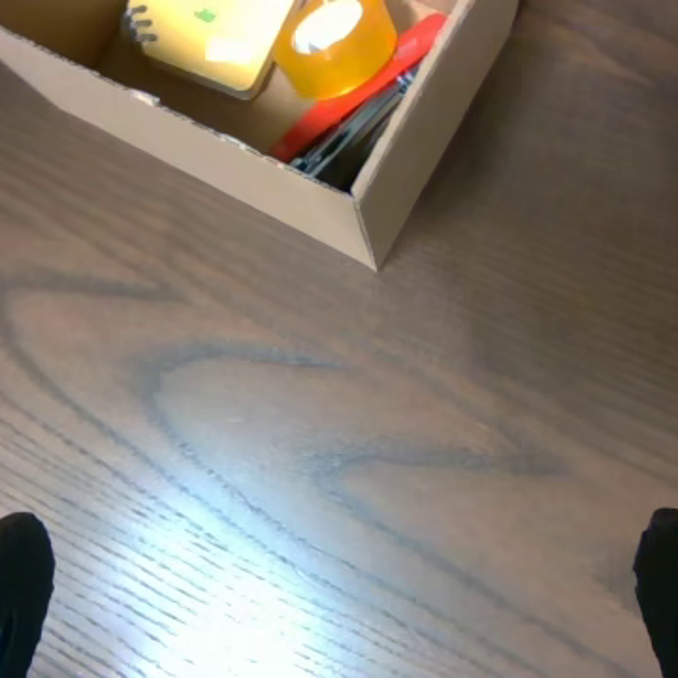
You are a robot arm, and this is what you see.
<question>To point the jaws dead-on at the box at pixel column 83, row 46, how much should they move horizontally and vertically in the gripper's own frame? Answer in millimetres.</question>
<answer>131 mm to the left, then 77 mm up</answer>
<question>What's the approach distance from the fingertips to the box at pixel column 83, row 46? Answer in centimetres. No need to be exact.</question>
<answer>roughly 27 cm</answer>
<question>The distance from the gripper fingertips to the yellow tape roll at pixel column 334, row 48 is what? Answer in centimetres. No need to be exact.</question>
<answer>roughly 23 cm</answer>
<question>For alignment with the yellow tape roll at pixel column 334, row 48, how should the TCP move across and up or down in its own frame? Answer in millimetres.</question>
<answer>2 mm to the left, then 75 mm up</answer>
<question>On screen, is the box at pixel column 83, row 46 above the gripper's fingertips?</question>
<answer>yes</answer>
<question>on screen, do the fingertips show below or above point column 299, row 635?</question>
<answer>above</answer>
